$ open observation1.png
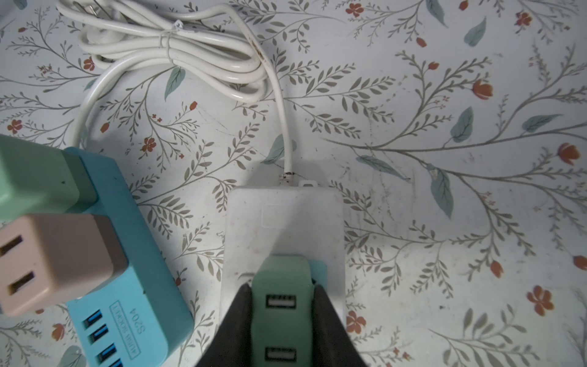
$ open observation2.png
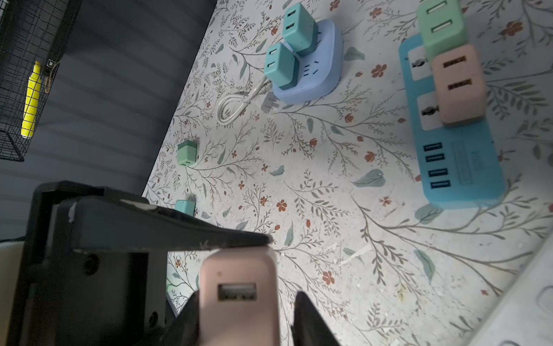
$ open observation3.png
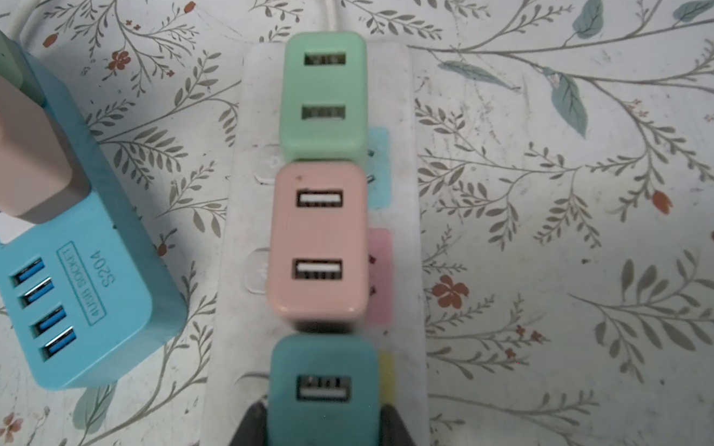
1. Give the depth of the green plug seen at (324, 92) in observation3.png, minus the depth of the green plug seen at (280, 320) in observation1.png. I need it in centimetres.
2.3cm
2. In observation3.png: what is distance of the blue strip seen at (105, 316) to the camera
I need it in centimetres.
~12.8cm
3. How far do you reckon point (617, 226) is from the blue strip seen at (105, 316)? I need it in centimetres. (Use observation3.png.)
~22.1cm
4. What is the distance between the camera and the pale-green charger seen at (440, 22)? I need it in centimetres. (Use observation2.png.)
~19.6cm
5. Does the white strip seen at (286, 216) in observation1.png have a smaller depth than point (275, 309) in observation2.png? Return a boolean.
false
